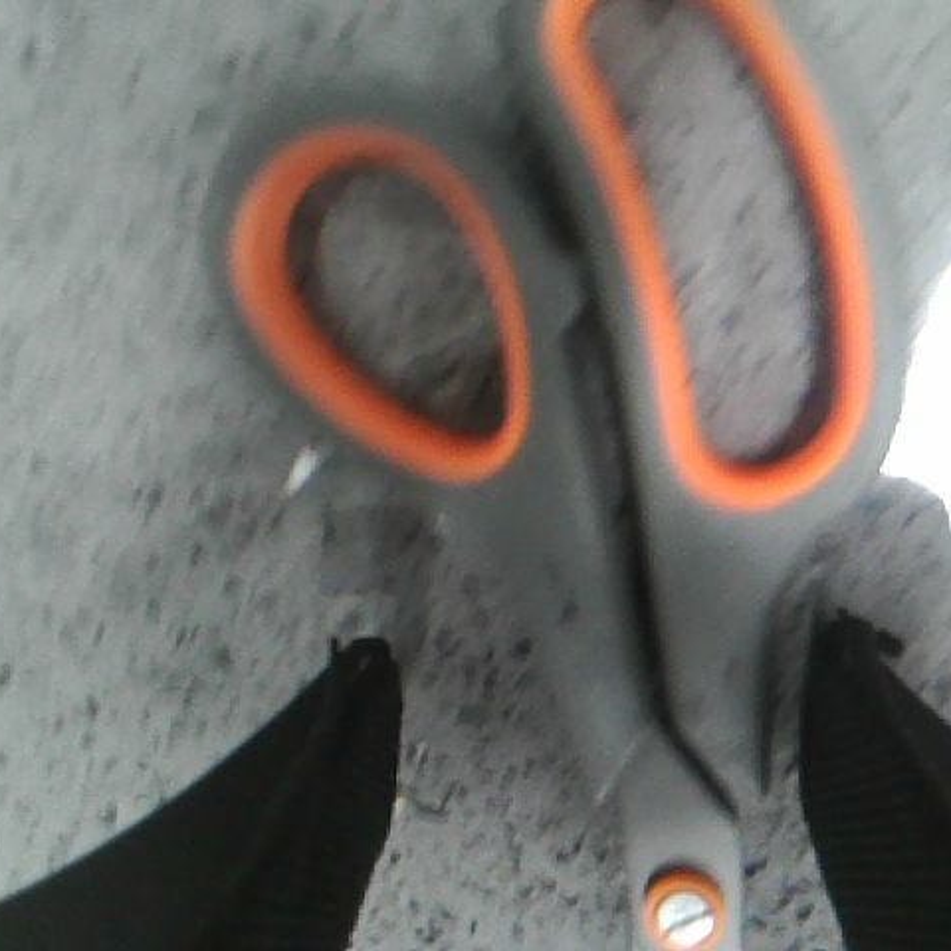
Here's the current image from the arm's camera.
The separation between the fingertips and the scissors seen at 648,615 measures 1.3 cm.
